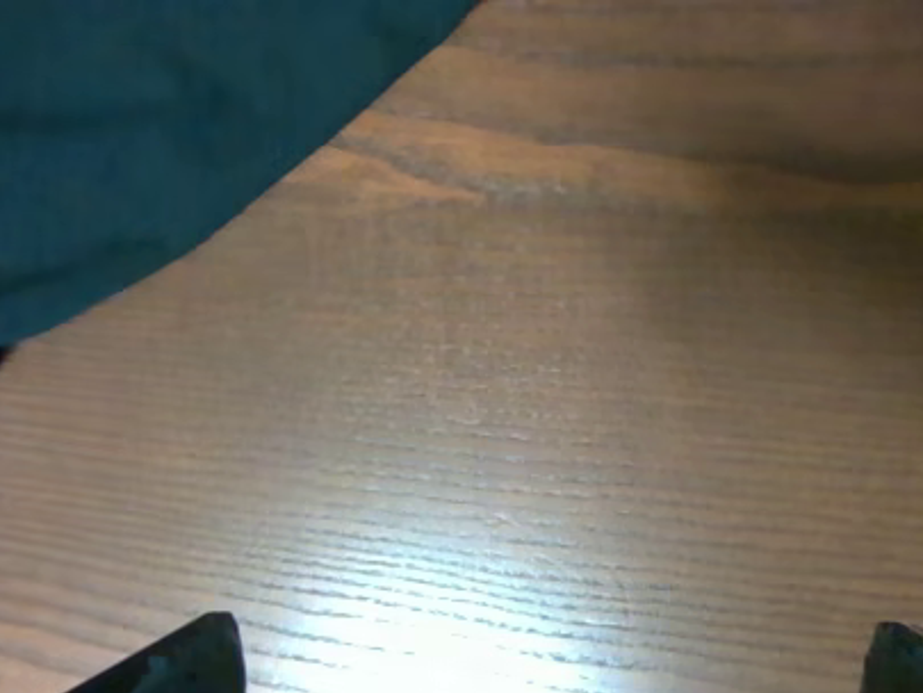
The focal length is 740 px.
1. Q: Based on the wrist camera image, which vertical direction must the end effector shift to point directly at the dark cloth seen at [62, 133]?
Up.
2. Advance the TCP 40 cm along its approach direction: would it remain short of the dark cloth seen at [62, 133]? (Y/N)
N.
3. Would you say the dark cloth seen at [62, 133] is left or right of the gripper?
Left.
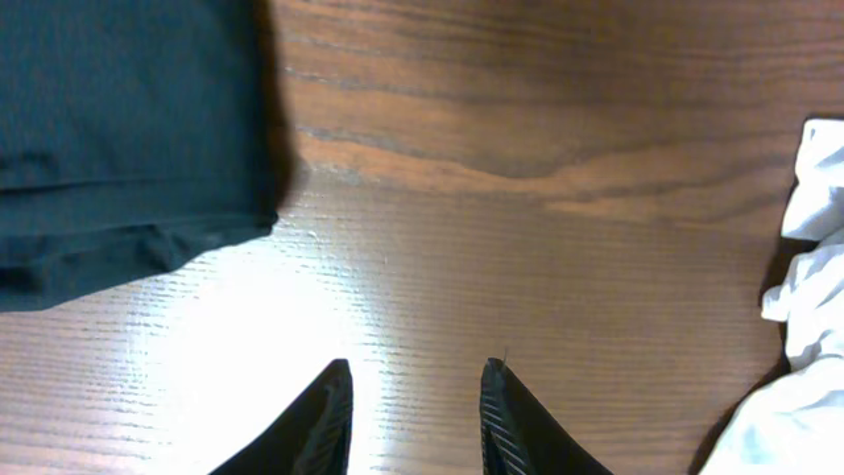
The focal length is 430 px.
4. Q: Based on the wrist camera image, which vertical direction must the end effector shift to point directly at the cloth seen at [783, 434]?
Down.
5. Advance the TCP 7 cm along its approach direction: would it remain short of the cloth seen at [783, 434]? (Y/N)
Y.
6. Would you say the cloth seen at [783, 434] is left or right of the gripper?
Right.
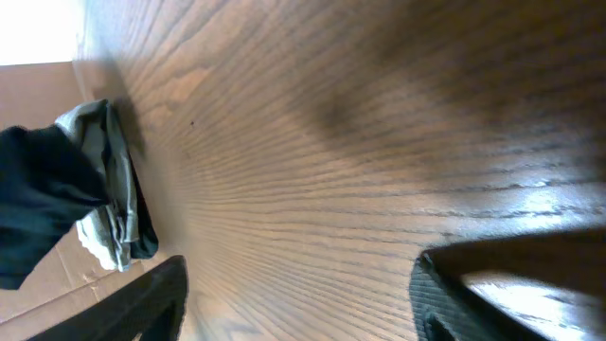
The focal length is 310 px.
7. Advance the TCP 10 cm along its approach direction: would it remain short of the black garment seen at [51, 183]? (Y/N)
Y.
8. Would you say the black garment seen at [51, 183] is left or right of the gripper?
Left.
